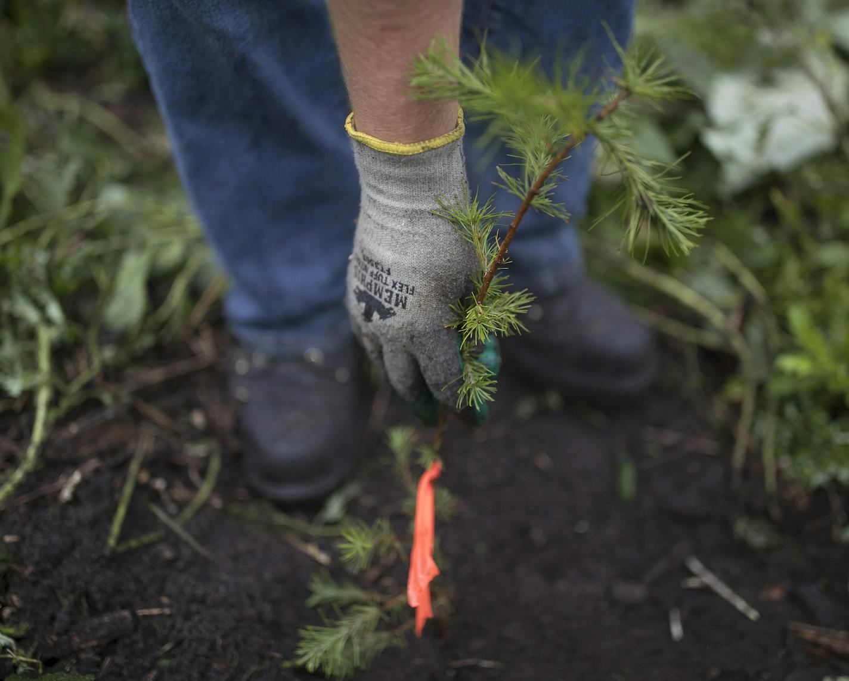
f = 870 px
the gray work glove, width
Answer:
90 mm
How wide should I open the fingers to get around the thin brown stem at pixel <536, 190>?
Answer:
5 mm
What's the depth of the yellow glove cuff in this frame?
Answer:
563 mm
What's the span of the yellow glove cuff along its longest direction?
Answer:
72 mm
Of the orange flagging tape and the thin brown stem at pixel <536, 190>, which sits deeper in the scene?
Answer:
the orange flagging tape
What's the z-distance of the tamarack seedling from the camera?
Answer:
563 mm
